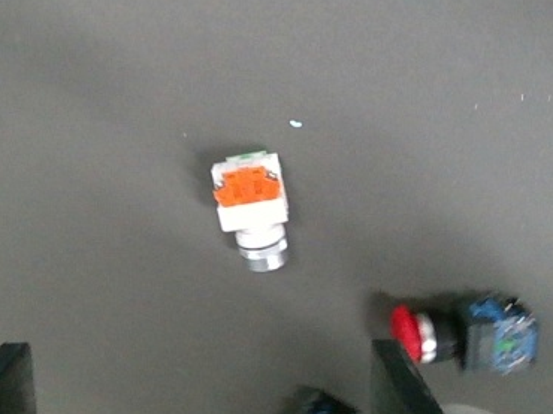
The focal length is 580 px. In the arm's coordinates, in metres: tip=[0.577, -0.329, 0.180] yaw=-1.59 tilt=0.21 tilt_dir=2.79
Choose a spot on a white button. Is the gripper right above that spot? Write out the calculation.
White button: at (254, 207)
Spot straight below the gripper: (241, 192)
Offset right in the picture ~ 0.007 m
Offset up in the picture ~ -0.008 m
Picture right, in the arm's axes = (cos(yaw), sin(yaw)) = (cos(-1.59), sin(-1.59)) = (-0.019, -1.000)
Picture up, in the arm's axes = (-sin(yaw), cos(yaw)) = (1.000, -0.019)
Move = offset right * picture right + offset up * picture up = 0.007 * (-0.019, -1.000) + (-0.008) * (1.000, -0.019) = (-0.008, -0.007) m
Target = tip + move = (0.577, -0.329) + (-0.008, -0.007) = (0.569, -0.336) m
Distance to move = sqrt((-0.008)**2 + (-0.007)**2) = 0.011 m
Lined up (within 0.02 m)? 0.011 < 0.02, so yes
